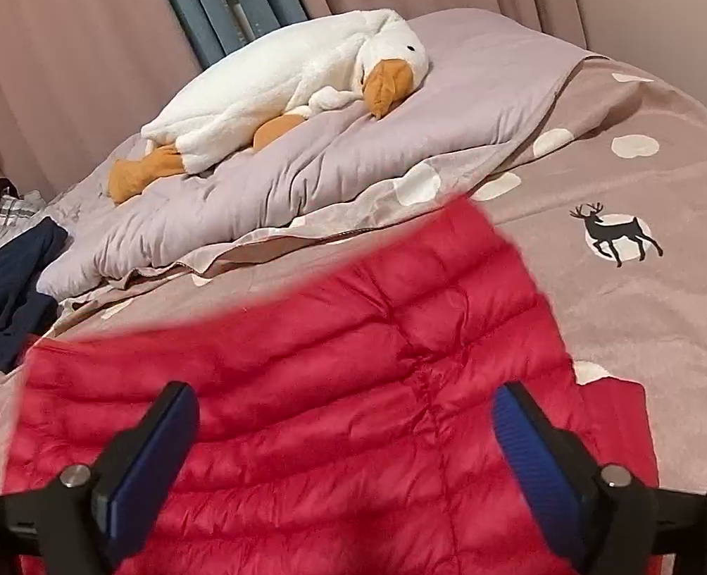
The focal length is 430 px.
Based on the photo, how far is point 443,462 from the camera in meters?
0.216

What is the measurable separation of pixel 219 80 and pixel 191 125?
10.3cm

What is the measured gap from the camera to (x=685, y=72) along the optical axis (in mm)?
768

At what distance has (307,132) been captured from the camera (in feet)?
2.115

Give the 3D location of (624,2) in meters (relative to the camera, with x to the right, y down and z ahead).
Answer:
(0.800, -0.819, 0.865)

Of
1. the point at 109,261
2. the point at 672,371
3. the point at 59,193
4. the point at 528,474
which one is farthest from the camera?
the point at 59,193

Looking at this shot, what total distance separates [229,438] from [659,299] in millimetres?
343

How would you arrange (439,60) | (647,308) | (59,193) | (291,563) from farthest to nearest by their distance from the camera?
(59,193), (439,60), (647,308), (291,563)

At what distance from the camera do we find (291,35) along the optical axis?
28.90 inches

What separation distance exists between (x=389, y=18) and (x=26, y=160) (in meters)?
1.522

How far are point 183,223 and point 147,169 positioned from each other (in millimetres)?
285

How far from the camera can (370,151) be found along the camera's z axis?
58.0 centimetres

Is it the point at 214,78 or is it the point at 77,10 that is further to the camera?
the point at 77,10

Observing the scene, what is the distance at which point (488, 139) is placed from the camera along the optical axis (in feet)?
1.785

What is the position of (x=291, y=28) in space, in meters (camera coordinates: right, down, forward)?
(-0.125, -0.521, 0.753)

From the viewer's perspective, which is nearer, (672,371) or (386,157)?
(672,371)

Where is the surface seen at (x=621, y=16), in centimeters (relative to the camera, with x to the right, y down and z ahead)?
(81.5, -80.5, 92.1)

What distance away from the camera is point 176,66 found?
1224 millimetres

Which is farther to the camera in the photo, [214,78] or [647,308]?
[214,78]

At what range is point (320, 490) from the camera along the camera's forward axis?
22.4 centimetres

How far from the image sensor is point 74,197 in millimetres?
1140

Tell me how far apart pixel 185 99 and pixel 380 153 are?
1.459 ft

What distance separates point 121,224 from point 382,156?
471 millimetres
